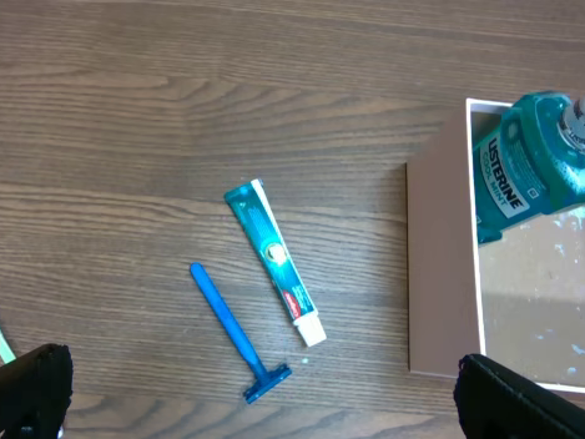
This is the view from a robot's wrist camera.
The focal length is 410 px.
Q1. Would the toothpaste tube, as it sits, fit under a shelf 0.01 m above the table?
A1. no

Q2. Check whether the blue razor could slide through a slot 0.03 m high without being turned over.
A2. yes

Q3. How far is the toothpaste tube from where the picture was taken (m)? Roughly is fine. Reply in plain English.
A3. Approximately 0.34 m.

